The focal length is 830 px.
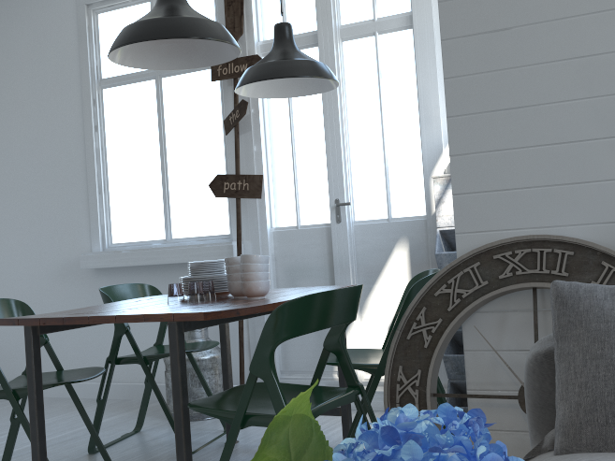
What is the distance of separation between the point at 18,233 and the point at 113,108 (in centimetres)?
147

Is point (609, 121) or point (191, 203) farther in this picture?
point (191, 203)

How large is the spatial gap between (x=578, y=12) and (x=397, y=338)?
135 centimetres

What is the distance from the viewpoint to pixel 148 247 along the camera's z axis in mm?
6731

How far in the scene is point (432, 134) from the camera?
5610 mm

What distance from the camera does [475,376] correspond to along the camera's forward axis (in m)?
3.13

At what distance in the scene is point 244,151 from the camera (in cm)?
627

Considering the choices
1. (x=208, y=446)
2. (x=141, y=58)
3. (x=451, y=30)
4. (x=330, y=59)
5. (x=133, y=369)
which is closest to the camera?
(x=451, y=30)

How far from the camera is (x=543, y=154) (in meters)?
3.01

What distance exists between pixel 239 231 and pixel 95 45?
87.8 inches

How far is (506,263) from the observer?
9.86ft

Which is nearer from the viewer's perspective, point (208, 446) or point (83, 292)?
point (208, 446)

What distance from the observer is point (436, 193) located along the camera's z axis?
4.95 meters

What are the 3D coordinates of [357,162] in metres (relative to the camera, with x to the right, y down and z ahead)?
(0.36, -0.49, 5.95)

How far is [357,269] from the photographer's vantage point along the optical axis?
5940 mm

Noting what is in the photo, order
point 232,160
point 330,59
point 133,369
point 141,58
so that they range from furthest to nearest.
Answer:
point 133,369 → point 232,160 → point 330,59 → point 141,58

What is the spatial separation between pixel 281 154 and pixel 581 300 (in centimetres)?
399

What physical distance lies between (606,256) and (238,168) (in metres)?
3.65

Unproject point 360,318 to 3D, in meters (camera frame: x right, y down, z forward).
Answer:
(0.38, 0.63, 5.93)

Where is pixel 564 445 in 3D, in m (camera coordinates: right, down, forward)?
(0.72, 0.60, 2.33)

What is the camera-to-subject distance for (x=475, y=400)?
313 centimetres

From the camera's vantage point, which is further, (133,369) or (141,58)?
(133,369)

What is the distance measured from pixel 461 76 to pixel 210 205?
3648 mm
